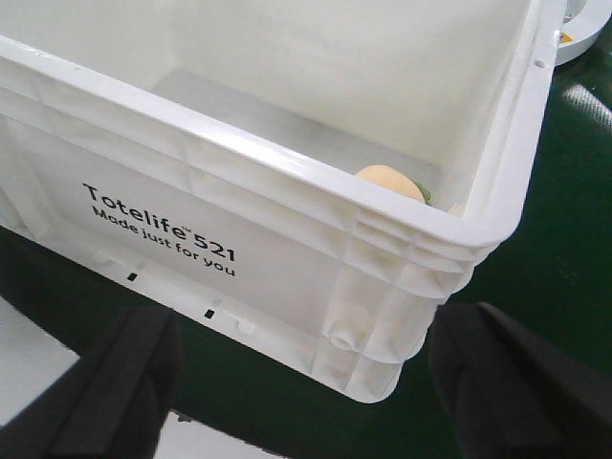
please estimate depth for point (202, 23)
Approximately 19.9 inches.

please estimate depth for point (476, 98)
Approximately 16.2 inches.

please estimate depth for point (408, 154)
Approximately 20.2 inches.

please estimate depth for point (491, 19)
Approximately 14.7 inches.

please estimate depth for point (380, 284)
Approximately 9.0 inches.

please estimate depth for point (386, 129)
Approximately 19.7 inches.

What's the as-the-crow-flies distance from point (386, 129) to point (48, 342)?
Around 14.3 inches, point to point.

